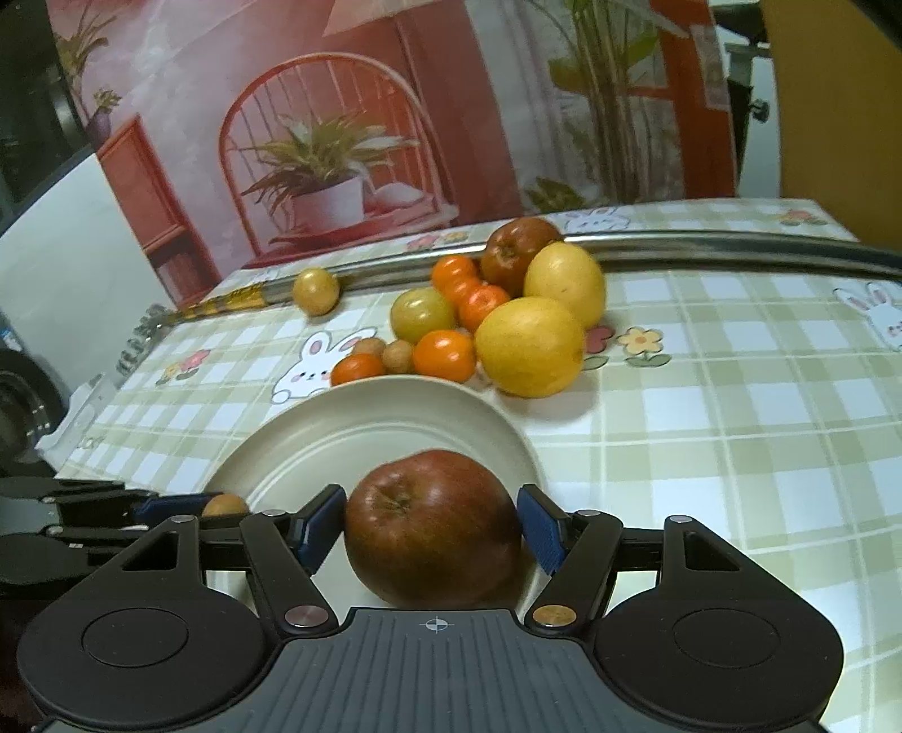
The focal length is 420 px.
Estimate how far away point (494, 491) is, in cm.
12.5
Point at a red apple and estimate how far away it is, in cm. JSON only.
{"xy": [514, 243], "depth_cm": 28.6}
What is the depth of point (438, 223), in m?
0.704
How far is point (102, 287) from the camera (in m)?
1.089
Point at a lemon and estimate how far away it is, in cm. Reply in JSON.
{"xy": [530, 339], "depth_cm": 21.5}
